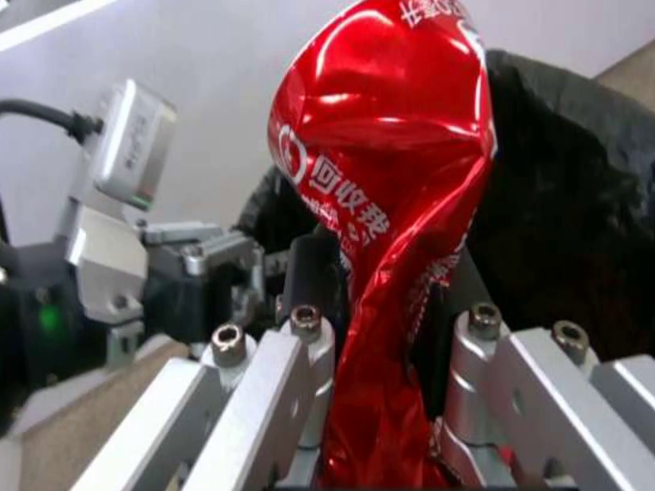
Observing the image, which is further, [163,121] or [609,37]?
[609,37]

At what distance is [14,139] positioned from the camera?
40.8 cm

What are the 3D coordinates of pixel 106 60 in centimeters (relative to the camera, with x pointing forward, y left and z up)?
(40.5, 23.0, 14.5)

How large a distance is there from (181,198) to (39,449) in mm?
409

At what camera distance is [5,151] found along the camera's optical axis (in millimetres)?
410

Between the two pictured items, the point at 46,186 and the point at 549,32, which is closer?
the point at 46,186

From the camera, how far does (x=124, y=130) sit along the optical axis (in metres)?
0.190

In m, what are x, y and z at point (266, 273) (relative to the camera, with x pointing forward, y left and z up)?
(0.244, 0.038, -0.013)

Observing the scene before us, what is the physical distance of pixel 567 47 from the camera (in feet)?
2.274

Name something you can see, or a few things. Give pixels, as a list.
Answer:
- crushed red can (387, 211)

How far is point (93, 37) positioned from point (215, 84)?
126 millimetres

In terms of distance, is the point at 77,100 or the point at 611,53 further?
the point at 611,53

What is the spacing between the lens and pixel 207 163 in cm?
51.5

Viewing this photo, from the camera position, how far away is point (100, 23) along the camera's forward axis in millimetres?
387

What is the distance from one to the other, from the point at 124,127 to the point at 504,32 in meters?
0.611

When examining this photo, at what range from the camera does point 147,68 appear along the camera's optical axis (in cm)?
42.7

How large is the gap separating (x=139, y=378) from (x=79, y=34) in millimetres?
430

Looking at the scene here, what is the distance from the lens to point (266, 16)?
0.449 m
